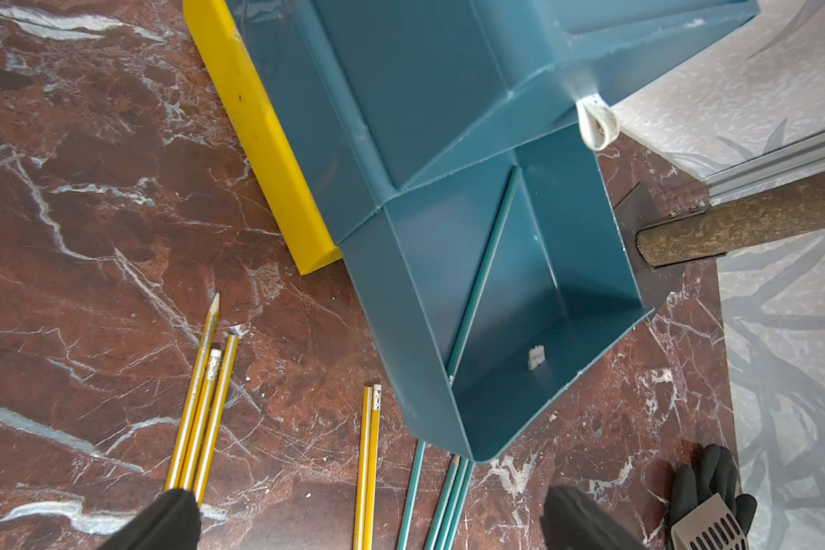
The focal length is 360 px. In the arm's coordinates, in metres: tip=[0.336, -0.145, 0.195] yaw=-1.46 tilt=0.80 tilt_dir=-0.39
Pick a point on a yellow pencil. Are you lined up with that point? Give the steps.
Yellow pencil: at (212, 310)
Spot straight below the gripper: (254, 431)
Offset right in the image ≈ -0.034 m
Offset up in the image ≈ 0.077 m
Image right, in the arm's axes = (cos(yaw), sin(yaw)) = (cos(-1.46), sin(-1.46)) = (0.111, -0.994)
Image up, in the arm's axes = (-sin(yaw), cos(yaw)) = (0.994, 0.111)
Move = offset right × image right + offset up × image up = -0.034 × (0.111, -0.994) + 0.077 × (0.994, 0.111) = (0.073, 0.042) m
Target = tip + move = (0.336, -0.145) + (0.073, 0.042) = (0.409, -0.103) m
Length of the move = √(0.073² + 0.042²) = 0.084 m
Lined up (within 0.02 m)? 0.084 ≥ 0.02, so no
